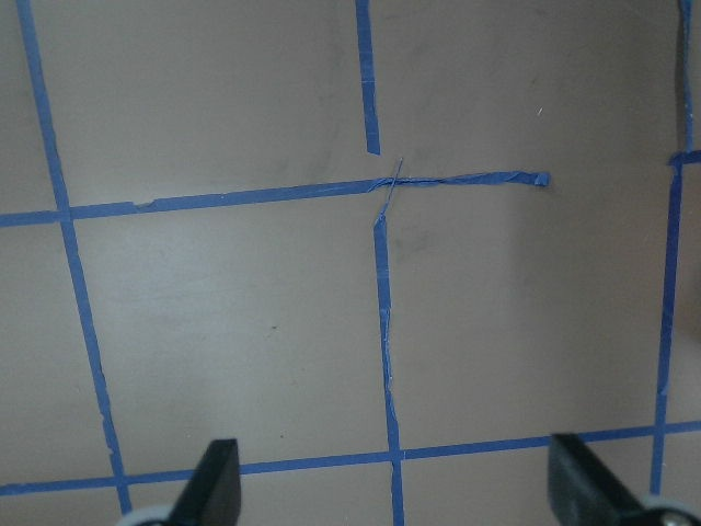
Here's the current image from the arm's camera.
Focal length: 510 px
Estimate the distance from the camera to the point at 544,276.
(A) 81.6 cm
(B) 41.2 cm
(C) 20.8 cm
Answer: B
What's the depth to the point at 394,459?
(A) 44.7 cm
(B) 21.1 cm
Answer: A
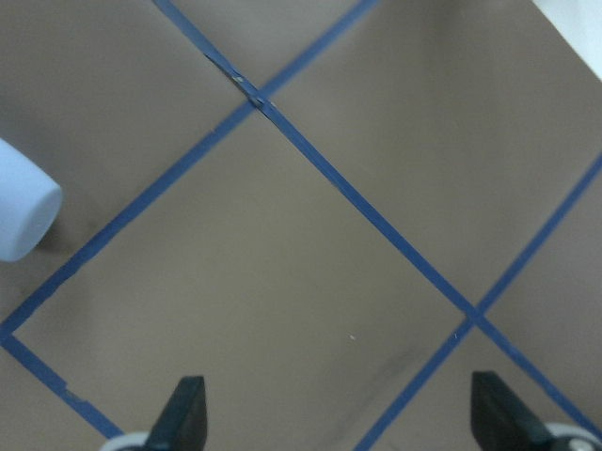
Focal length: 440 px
Estimate the distance from the camera to the point at 442,194.
(A) 34.9 cm
(B) 23.2 cm
Answer: A
What's the depth to the point at 103,229?
(A) 92.1 cm
(B) 52.5 cm
(C) 29.9 cm
Answer: C
